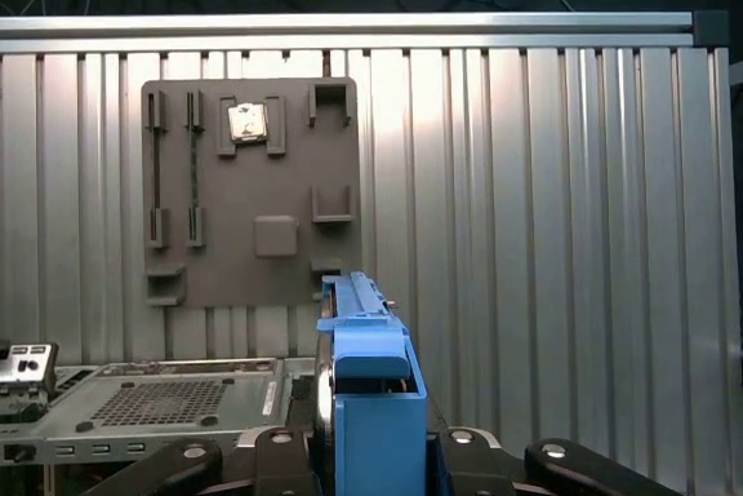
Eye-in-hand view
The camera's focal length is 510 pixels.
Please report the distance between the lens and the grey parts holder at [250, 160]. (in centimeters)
approx. 49.0 cm
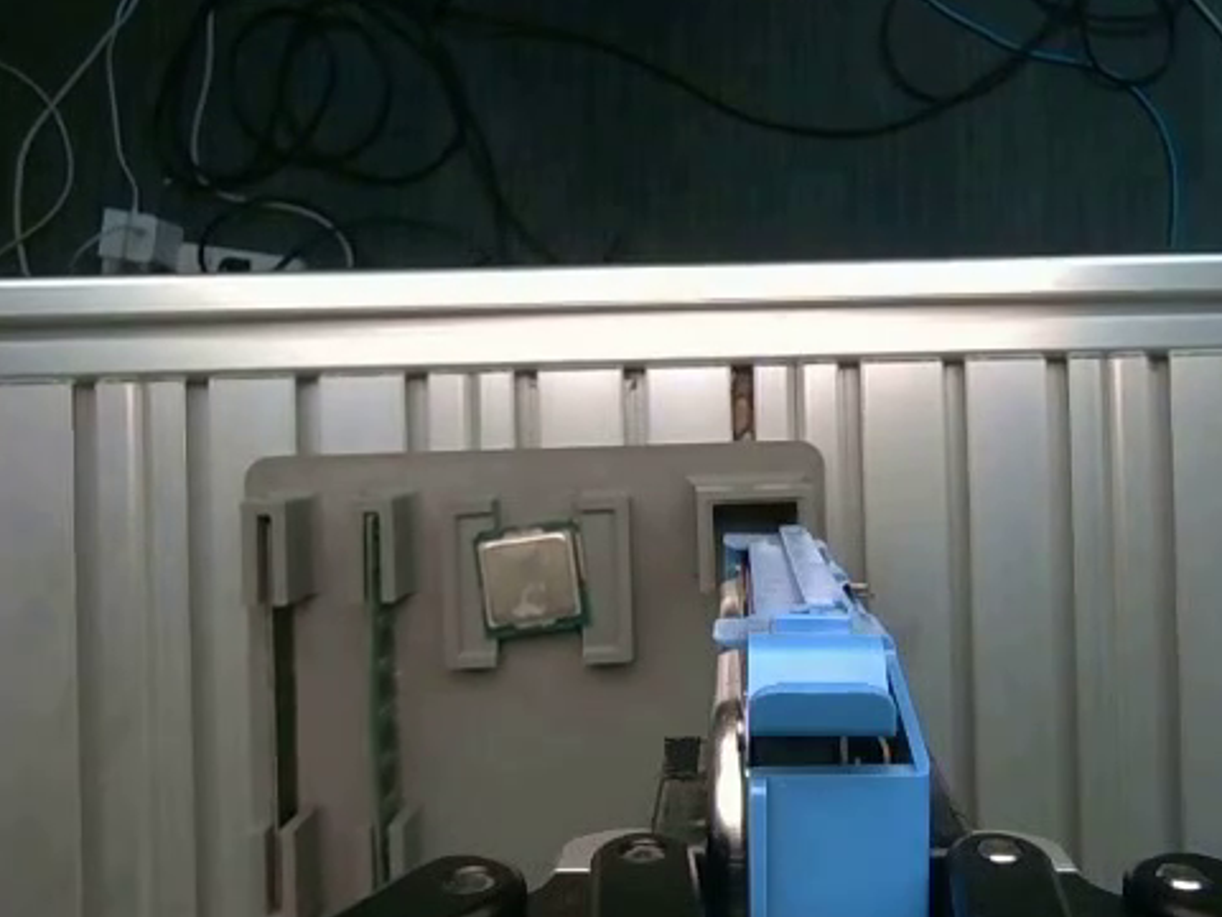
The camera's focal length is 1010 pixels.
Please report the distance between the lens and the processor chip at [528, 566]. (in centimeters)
approx. 35.0 cm
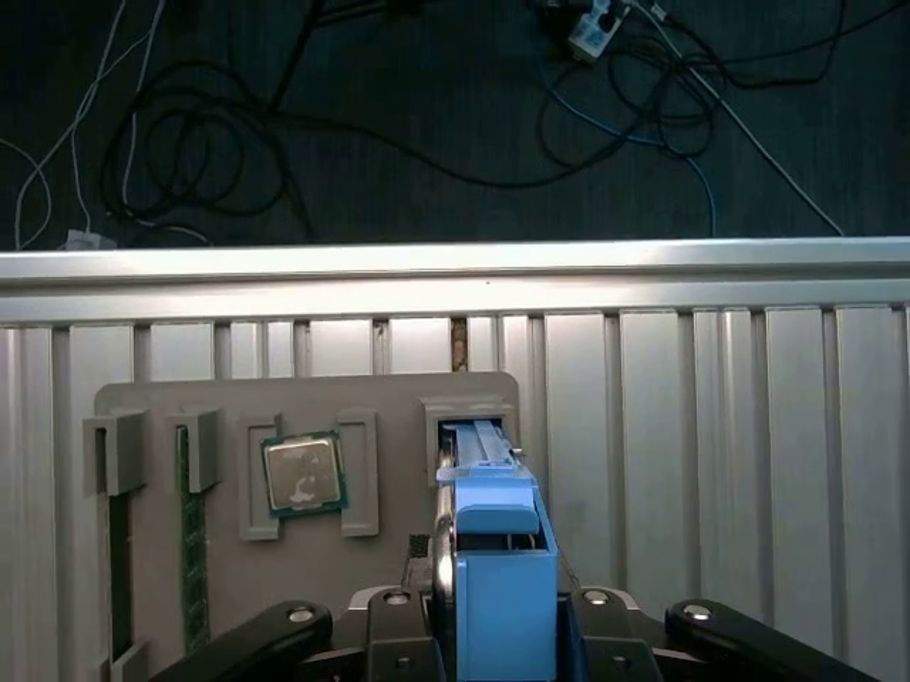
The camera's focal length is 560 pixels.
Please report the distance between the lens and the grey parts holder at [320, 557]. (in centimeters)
approx. 27.3 cm
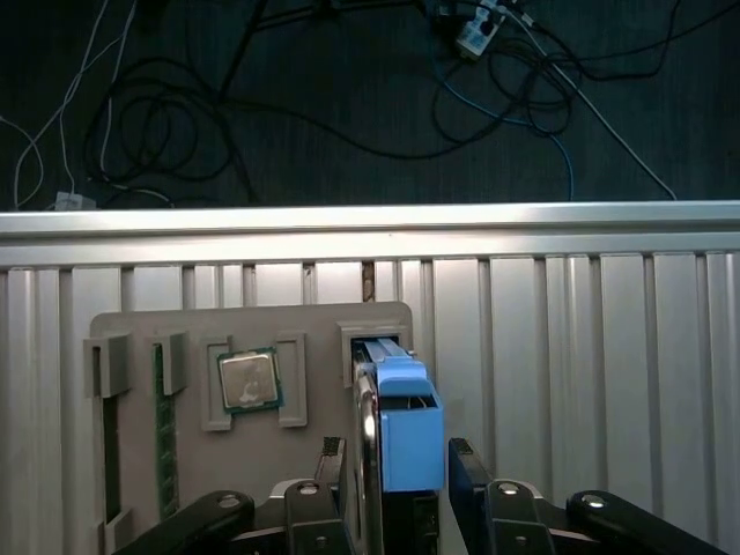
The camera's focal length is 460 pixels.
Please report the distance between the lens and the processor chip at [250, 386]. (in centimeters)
approx. 28.3 cm
